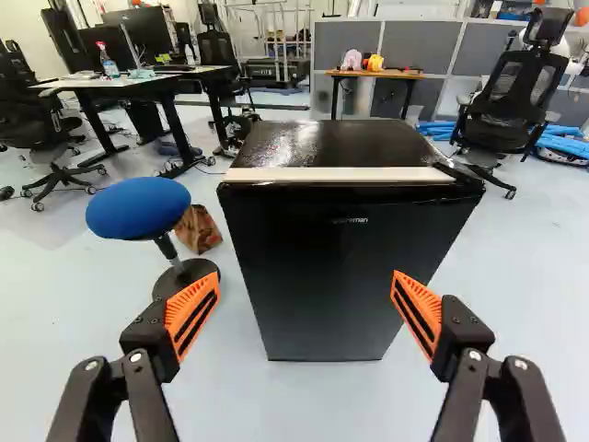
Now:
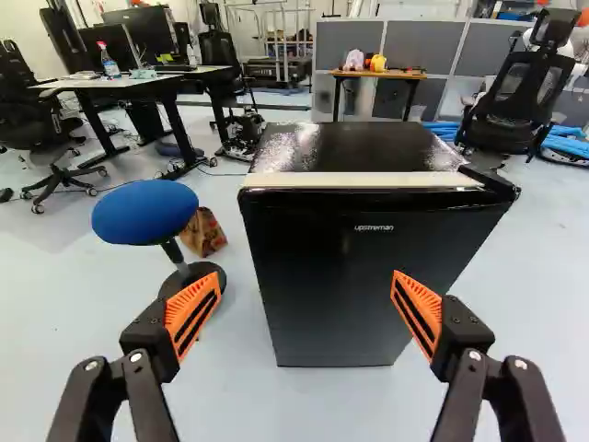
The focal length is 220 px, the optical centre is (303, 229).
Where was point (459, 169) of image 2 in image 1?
[434, 165]
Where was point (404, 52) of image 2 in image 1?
[402, 51]
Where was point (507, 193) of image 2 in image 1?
[476, 187]
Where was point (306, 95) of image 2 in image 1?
[306, 95]
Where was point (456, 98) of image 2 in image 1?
[454, 97]
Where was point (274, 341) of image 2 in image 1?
[264, 334]
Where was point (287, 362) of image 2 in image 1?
[277, 356]
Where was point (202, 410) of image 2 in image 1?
[193, 402]
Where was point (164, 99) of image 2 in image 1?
[162, 99]
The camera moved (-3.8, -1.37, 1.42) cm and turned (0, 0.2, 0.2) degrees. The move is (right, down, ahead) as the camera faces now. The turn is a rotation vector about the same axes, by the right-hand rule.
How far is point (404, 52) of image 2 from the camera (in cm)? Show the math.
Match in image 1: (402, 51)
Lens distortion: small
Corrected for the turn = (402, 51) rotated by (0, -0.2, -0.2) degrees = (400, 51)
Disparity in x = 400 - 404 = -4 px, too small to triangulate
Depth ≈ 241.7 cm
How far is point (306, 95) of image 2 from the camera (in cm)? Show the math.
Match in image 1: (306, 95)
Lens distortion: small
Corrected for the turn = (306, 95) rotated by (0, -0.2, -0.2) degrees = (305, 95)
Disparity in x = 305 - 306 = -1 px, too small to triangulate
Depth ≈ 461.5 cm
